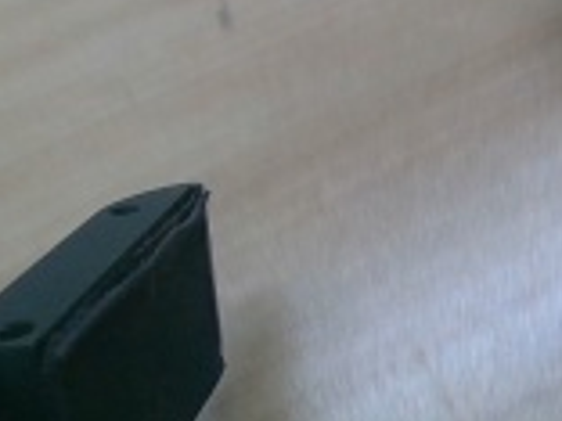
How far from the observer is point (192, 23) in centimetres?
13.9

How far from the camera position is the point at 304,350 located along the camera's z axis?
109mm

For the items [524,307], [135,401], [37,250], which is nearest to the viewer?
[135,401]

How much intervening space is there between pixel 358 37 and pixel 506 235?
0.043 metres

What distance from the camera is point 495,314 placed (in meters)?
0.105

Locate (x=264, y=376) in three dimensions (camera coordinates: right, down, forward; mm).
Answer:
(-2, 23, 109)

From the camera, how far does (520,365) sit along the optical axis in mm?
101

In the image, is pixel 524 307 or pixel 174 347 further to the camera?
pixel 524 307

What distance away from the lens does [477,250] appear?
11.0cm

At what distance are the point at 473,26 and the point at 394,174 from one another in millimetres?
30

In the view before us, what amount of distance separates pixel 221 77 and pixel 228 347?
46mm

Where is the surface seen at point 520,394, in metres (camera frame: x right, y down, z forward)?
(0.032, 0.025, 0.100)

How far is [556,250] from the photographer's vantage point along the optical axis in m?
0.107

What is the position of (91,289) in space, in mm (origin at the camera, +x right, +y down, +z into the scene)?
(-16, 7, 75)

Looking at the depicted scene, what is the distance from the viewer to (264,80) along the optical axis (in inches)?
5.14

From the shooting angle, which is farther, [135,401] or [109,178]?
[109,178]

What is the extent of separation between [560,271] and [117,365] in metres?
0.062

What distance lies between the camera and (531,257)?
0.352 feet

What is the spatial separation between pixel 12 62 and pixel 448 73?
2.84 inches

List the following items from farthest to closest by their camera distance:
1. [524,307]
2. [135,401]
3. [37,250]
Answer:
[37,250] > [524,307] > [135,401]

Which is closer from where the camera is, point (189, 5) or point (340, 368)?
point (340, 368)

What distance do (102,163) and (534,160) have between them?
0.067 m

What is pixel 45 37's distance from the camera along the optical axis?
0.144 meters
